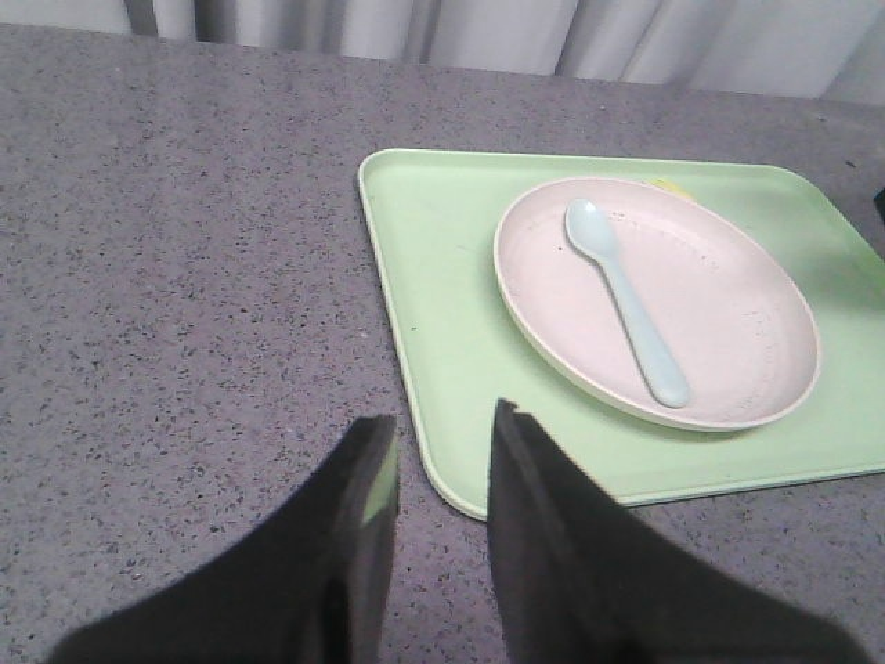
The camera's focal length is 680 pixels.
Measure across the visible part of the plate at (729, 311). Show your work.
Physical span ≈ 19.4 cm
Edges: (500, 221), (813, 390)
Span in the image = √((813 − 500)² + (390 − 221)²) = 356 px
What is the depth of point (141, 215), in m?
0.386
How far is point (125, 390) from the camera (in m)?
0.310
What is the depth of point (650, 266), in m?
0.447
